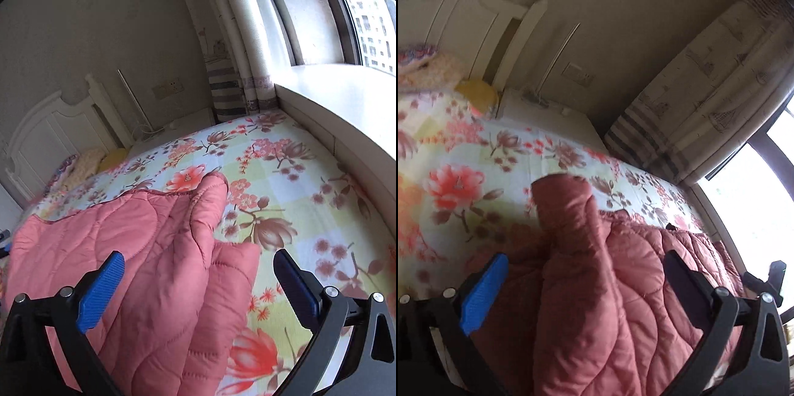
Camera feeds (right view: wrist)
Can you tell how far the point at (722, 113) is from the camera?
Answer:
62.1 cm
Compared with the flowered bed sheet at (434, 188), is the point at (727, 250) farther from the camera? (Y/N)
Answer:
Y
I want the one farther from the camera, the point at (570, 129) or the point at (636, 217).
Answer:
The point at (570, 129)
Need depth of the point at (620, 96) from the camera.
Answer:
106.8 cm
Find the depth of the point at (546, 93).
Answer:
89.4 cm
